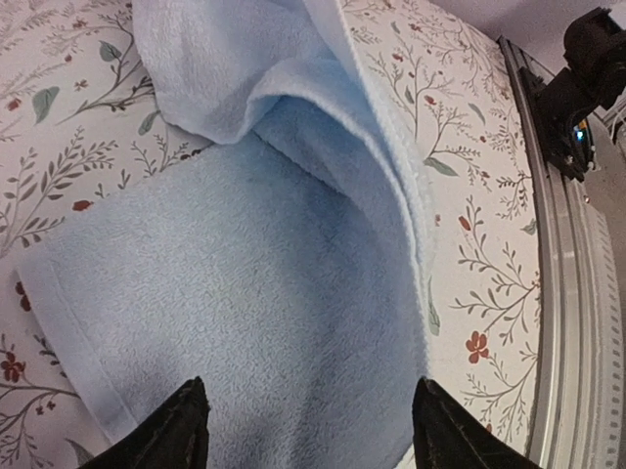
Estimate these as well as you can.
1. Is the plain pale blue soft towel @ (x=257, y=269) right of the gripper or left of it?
From what I can see, left.
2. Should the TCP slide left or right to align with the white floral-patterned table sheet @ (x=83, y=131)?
Left, I think.
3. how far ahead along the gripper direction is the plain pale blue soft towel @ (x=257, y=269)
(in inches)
2.4 in or so.
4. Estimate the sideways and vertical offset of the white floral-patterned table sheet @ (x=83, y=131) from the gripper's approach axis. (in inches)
Go 5.0 in left and 2.8 in up.
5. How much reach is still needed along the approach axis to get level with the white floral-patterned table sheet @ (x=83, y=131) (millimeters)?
Something like 98 mm.
